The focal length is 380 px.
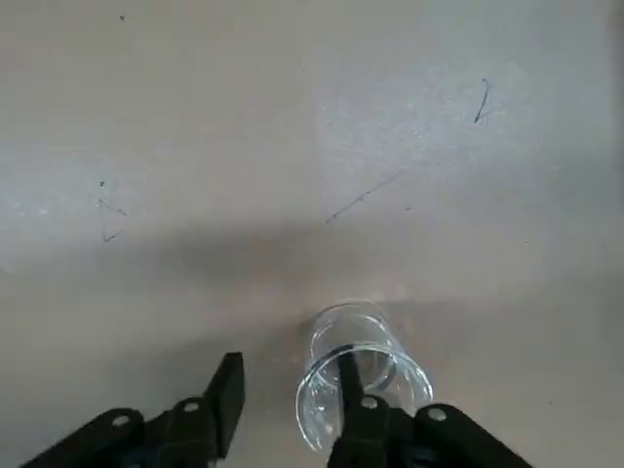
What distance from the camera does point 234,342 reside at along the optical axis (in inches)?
7.80

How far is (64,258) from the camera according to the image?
197 millimetres

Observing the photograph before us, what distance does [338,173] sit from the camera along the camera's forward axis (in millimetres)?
185

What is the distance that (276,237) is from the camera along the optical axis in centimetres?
19.0

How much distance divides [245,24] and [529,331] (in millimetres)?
207

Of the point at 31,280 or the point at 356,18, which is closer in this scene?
the point at 356,18

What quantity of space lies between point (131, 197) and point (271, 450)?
0.505 feet

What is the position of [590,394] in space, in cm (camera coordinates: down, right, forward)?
(8.1, 14.2, 19.2)

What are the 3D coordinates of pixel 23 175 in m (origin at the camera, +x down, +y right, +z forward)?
(-0.031, -0.149, 0.193)

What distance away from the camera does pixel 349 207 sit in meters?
0.19

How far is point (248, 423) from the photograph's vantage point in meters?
0.20

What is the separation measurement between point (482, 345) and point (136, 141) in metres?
0.20

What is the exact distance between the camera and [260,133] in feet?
0.61

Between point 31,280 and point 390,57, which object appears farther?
point 31,280

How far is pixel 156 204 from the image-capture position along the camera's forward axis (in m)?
0.19

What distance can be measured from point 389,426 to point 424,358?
103 mm
